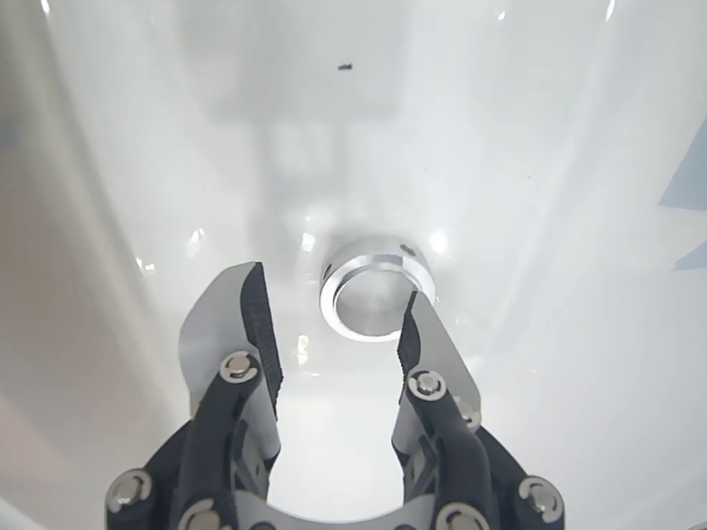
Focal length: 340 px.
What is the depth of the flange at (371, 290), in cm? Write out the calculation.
True span ≈ 4.8 cm
Edge pixels: (320, 308), (429, 271)
Apparent span = √((429 - 320)² + (308 - 271)²) = 115 px
Depth = focal length × true span / apparent span = 340 × 4.8 / 115 = 14.2 cm
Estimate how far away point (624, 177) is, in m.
0.127
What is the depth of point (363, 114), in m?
0.113
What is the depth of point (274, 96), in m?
0.109
